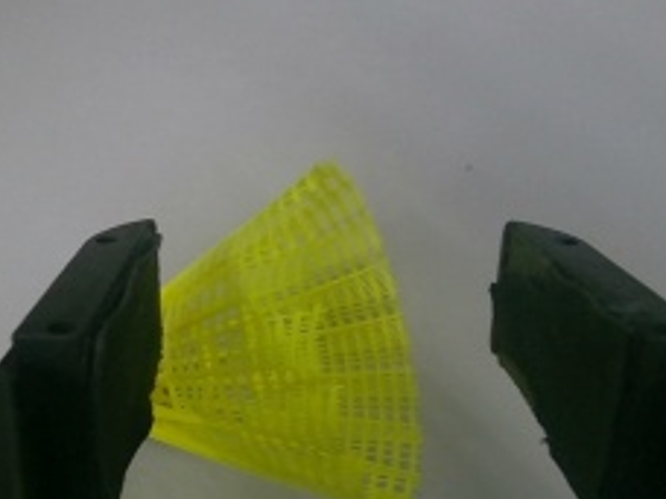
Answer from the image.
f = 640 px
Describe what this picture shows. A yellow mesh shuttlecock lies on a plain pale grey surface, with two dark gripper fingers at the left and right edges.
Range to pixel 471,240? Answer in centimeters. Tell me briefly. Looks like 15.8 centimeters.
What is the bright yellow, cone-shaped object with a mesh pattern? It is a shuttlecock.
7 centimeters: is the spot at pixel 299,342 farther than that from the camera? Yes
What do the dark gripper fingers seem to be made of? They seem to be made of dark plastic or rubber.
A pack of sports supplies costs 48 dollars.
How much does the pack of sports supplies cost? 48 dollars
Find the real distance, not the image one, between pixel 243,488 and the spot at pixel 299,342. Answer in centimeters. Tell me briefly. Roughly 3.7 centimeters.
